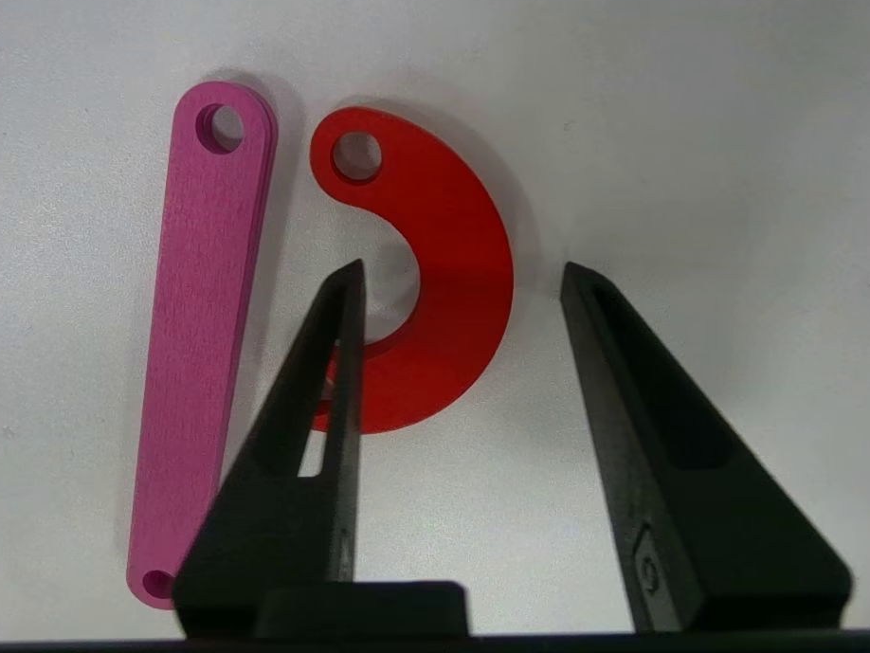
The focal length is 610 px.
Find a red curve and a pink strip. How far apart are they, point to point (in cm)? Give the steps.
Red curve: pixel (436, 274), depth ≈ 12.3 cm
Pink strip: pixel (200, 350), depth ≈ 13.0 cm
Offset across the image ≈ 5.3 cm
Depth offset = 13.0 − 12.3 = 0.7 cm
Straight-line distance = √(offset across the image² + depth offset²) = √(5.3² + 0.7²) = 5.3 cm
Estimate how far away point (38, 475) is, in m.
0.151
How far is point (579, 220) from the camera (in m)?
0.123
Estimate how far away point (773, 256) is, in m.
0.122
